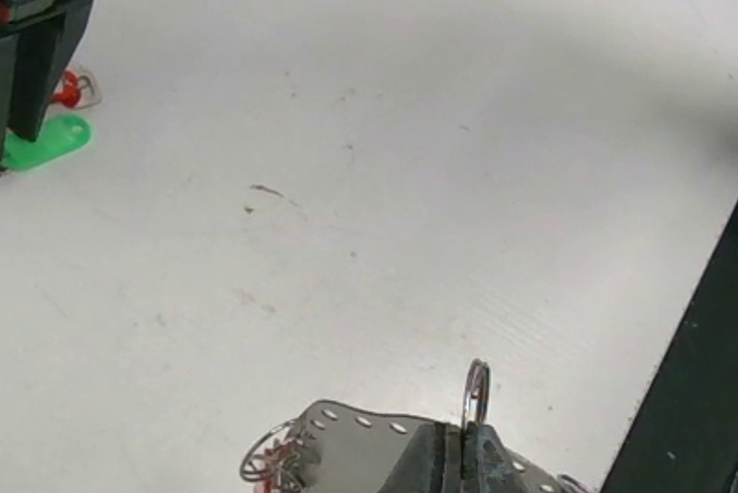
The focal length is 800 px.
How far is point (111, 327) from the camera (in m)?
0.379
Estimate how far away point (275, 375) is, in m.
0.386
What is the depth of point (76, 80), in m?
0.429
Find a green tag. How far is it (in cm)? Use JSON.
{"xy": [67, 132], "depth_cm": 41.9}
